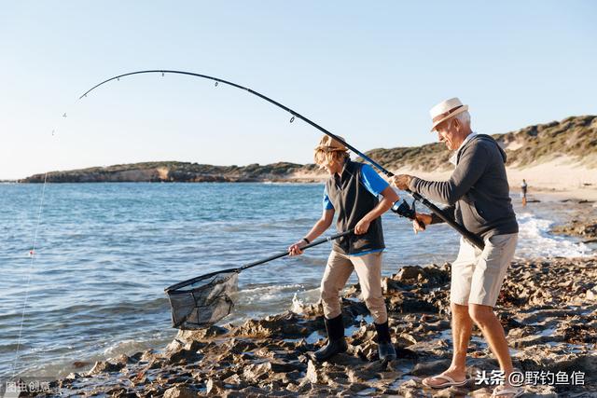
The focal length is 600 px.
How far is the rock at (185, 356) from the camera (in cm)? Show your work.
Edge pixels: (169, 356), (200, 355)
Physical size ~ 31.2 cm
Size in the image = sqrt((200 - 169)**2 + (356 - 355)**2) = 31 px
Distance from the camera = focal length * physical size / size in the image = 600 * 31.2 / 31 = 603.9 cm
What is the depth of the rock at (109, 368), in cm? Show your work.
Edge pixels: (89, 370), (125, 366)
Physical size ~ 36.1 cm
Size in the image = sqrt((125 - 89)**2 + (370 - 366)**2) = 36 px
Distance from the camera = focal length * physical size / size in the image = 600 * 36.1 / 36 = 601.7 cm
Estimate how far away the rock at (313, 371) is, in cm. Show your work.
Edge pixels: (311, 360), (311, 383)
Physical size ~ 19.9 cm
Size in the image = 383 - 360 = 23 px
Distance from the camera = focal length * physical size / size in the image = 600 * 19.9 / 23 = 519.1 cm
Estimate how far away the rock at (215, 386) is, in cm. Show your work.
Edge pixels: (205, 389), (224, 389)
Physical size ~ 15.0 cm
Size in the image = 224 - 205 = 19 px
Distance from the camera = focal length * physical size / size in the image = 600 * 15.0 / 19 = 473.7 cm
